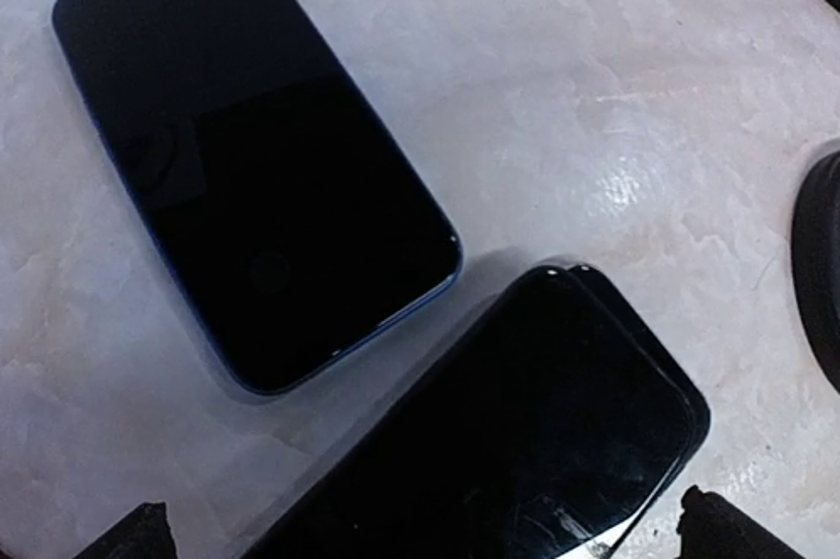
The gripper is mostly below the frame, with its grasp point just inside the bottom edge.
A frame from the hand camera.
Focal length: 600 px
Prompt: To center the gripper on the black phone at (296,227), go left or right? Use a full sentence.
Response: Relative to the end effector, the black phone at (296,227) falls on the left.

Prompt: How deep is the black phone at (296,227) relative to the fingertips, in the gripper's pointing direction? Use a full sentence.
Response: The forward offset of the black phone at (296,227) from the gripper's fingertips along the approach axis is 7.9 centimetres.

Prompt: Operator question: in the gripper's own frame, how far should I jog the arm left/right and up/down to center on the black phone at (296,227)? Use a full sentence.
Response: To center the black phone at (296,227) on the tool axis, the gripper moves 3.4 centimetres to the left and 2.3 centimetres up.

